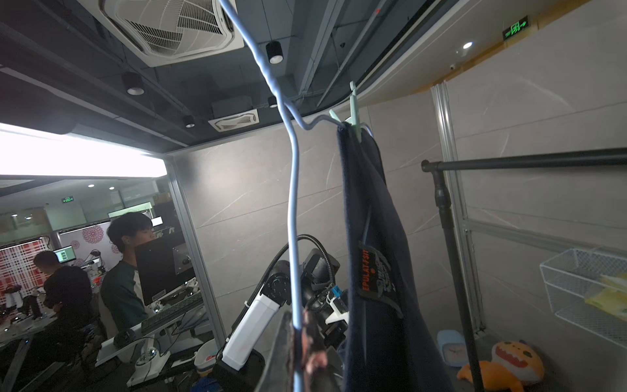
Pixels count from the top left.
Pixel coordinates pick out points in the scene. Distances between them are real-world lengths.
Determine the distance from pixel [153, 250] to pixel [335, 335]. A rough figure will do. approx. 71 cm
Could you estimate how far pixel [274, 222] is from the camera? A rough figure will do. approx. 81 cm
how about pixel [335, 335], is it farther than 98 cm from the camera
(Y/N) N
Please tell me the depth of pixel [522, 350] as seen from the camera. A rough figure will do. approx. 68 cm
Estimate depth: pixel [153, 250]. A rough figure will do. approx. 79 cm
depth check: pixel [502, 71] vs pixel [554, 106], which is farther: pixel [502, 71]
